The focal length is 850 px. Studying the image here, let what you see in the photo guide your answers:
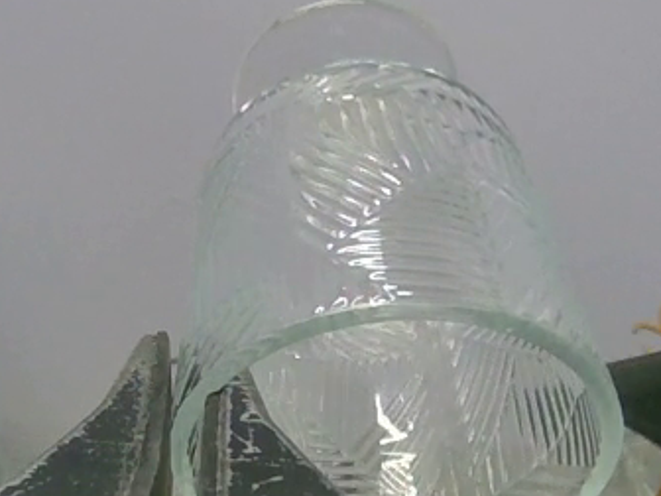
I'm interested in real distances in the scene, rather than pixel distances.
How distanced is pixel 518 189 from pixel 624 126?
72.3cm

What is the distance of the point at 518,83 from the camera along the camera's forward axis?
30.13 inches

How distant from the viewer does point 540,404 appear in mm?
142

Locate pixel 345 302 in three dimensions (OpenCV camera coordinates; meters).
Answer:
(0.002, 0.008, 0.120)

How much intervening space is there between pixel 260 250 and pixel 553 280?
45mm

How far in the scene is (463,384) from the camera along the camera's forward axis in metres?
0.152

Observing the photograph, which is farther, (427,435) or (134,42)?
(134,42)

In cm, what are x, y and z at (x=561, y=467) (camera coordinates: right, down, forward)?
(3.7, 3.6, 14.3)

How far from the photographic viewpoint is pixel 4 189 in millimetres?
662

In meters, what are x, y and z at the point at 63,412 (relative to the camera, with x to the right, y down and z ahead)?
(-0.255, 0.156, 0.784)

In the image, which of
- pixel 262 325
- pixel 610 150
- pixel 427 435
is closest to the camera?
pixel 262 325

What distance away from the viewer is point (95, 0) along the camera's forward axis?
2.017ft

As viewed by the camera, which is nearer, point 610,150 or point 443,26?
point 443,26

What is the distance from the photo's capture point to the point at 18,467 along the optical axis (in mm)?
796

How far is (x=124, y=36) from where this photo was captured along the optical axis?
2.084 ft

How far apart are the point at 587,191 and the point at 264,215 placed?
0.760m

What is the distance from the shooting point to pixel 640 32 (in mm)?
776

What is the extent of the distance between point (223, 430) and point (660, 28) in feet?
2.533

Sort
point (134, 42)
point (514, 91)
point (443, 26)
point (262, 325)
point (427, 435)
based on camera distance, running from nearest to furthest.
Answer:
point (262, 325) < point (427, 435) < point (134, 42) < point (443, 26) < point (514, 91)

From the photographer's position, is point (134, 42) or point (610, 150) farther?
point (610, 150)

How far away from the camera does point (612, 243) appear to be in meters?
0.894

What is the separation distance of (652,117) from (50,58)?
547mm
